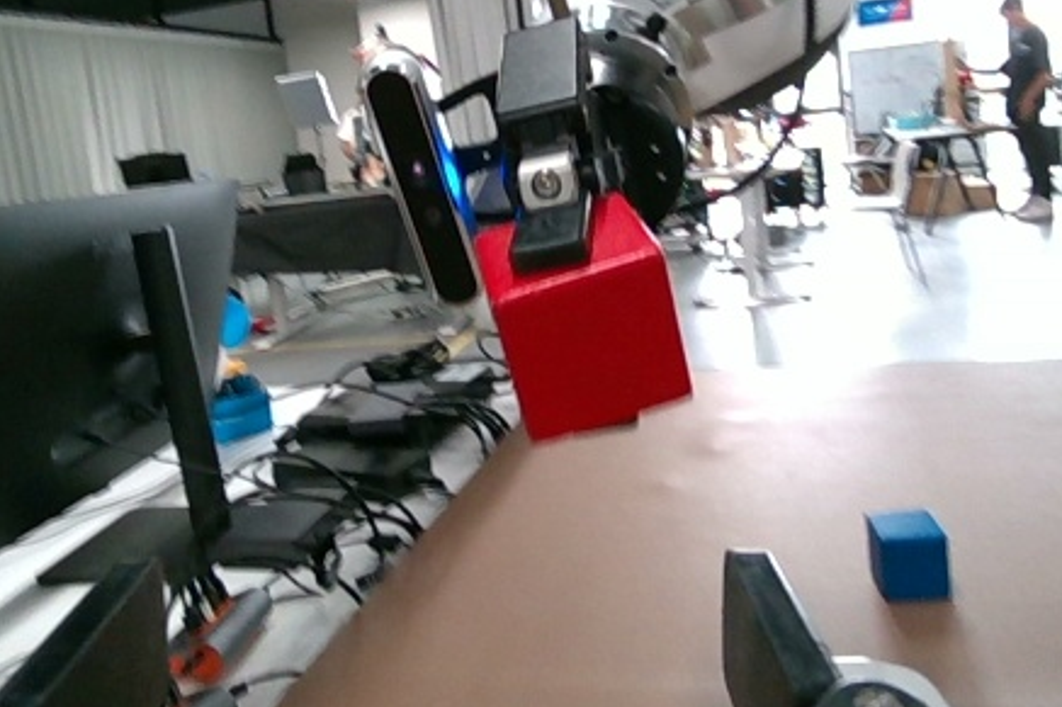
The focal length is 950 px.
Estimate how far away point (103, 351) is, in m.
0.970
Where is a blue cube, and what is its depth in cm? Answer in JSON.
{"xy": [907, 555], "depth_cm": 70.2}
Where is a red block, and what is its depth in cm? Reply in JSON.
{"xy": [582, 317], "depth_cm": 28.2}
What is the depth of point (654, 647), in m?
0.695
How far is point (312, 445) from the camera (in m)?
1.168
